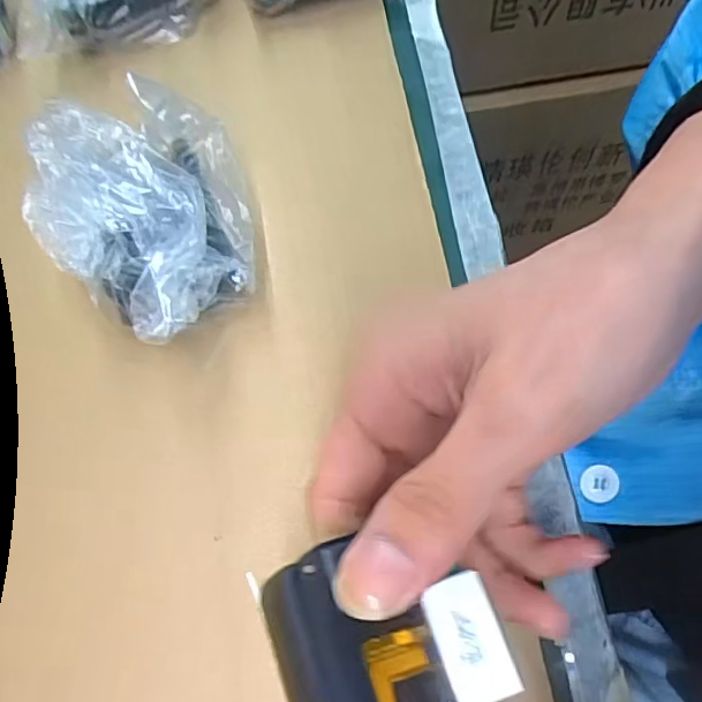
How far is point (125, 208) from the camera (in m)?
0.210
